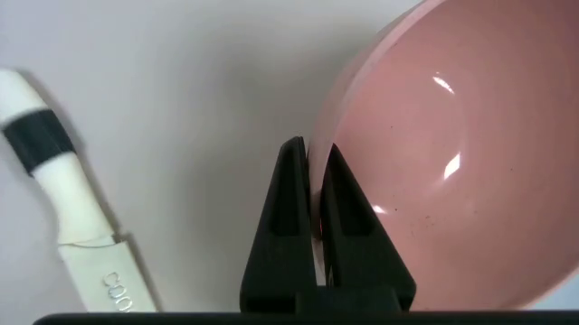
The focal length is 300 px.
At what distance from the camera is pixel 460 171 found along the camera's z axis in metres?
0.16

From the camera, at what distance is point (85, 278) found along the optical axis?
0.13 meters

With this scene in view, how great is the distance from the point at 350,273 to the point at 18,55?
194 mm

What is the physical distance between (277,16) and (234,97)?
69 millimetres

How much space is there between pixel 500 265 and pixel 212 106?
175 millimetres

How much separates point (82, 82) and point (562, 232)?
252 millimetres

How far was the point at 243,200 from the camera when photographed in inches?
6.77

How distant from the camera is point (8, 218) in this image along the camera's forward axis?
0.14 m

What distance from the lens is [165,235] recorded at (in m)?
0.16

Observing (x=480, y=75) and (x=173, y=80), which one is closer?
(x=480, y=75)

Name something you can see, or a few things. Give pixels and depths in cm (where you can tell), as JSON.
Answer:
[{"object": "black band", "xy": [39, 141]}, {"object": "glossy pink round bowl", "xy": [452, 162], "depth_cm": 15.8}]

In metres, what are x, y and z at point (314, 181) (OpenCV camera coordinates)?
(0.008, 0.004, 0.090)

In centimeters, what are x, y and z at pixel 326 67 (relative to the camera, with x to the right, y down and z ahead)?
(2.6, -7.1, 20.7)

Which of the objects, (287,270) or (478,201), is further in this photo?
(478,201)

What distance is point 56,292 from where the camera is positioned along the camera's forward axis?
0.447 feet

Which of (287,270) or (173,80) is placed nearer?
(287,270)

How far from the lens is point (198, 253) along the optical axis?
0.16 meters

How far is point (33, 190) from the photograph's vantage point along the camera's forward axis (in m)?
0.14
